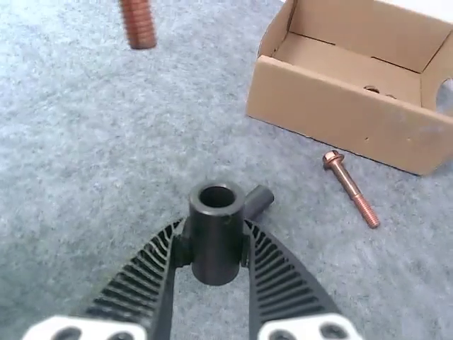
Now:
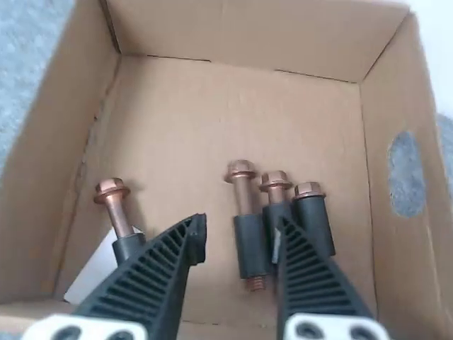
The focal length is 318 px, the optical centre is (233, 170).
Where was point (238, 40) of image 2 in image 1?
[356, 34]
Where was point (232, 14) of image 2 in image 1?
[358, 17]
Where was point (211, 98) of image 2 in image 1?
[334, 60]
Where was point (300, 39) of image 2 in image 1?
[391, 37]
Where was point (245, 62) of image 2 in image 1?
[355, 49]
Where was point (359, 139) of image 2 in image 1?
[417, 97]
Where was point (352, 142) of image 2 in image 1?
[414, 97]
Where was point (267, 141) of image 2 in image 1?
[364, 84]
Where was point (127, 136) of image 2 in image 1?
[289, 62]
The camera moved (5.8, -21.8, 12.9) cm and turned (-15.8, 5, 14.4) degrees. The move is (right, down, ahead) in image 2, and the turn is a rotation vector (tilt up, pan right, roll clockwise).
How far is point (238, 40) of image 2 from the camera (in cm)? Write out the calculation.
Same point in image 1: (356, 34)
Lens distortion: small
With the camera's turn undone = (356, 34) rotated by (15.8, -5, -14.4) degrees = (290, -110)
Parallax in y = -110 - 40 = -150 px
Pixels from centre = -110 - 170 = -280 px
Depth = (focal length · move down - pixels from centre · move ahead) / parallax = (318 · (-21.8) - (-280) · 12.9) / (-150) = (-6932.4 - (-3612)) / (-150) = -3320.4 / (-150) = 22.1 cm
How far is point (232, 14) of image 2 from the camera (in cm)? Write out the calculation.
Same point in image 1: (358, 17)
Lens distortion: small
With the camera's turn undone = (358, 17) rotated by (15.8, -5, -14.4) degrees = (289, -134)
Parallax in y = -134 - 14 = -148 px
Pixels from centre = -134 - 170 = -304 px
Depth = (focal length · move down - pixels from centre · move ahead) / parallax = (318 · (-21.8) - (-304) · 12.9) / (-148) = (-6932.4 - (-3921.6)) / (-148) = -3010.8 / (-148) = 20.3 cm
